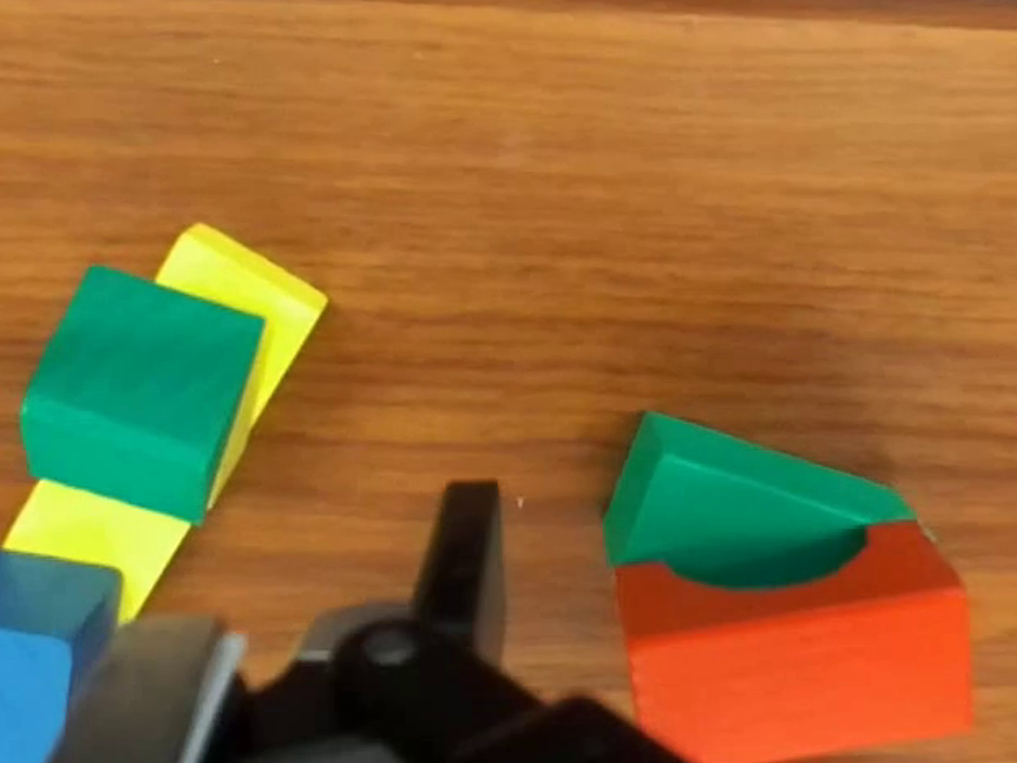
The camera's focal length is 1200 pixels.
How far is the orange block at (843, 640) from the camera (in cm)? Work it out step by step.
True size ~ 6.0 cm
Edge pixels: (630, 674), (967, 621)
Size in the image = sqrt((967 - 630)**2 + (674 - 621)**2) = 341 px
Distance from the camera = focal length * true size / size in the image = 1200 * 6.0 / 341 = 21.1 cm
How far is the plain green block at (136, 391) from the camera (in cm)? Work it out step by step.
True size ~ 3.6 cm
Edge pixels: (102, 494), (170, 290)
Size in the image = sqrt((170 - 102)**2 + (494 - 290)**2) = 215 px
Distance from the camera = focal length * true size / size in the image = 1200 * 3.6 / 215 = 20.1 cm
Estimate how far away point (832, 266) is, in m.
0.250
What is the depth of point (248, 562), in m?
0.258
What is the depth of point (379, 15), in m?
0.230
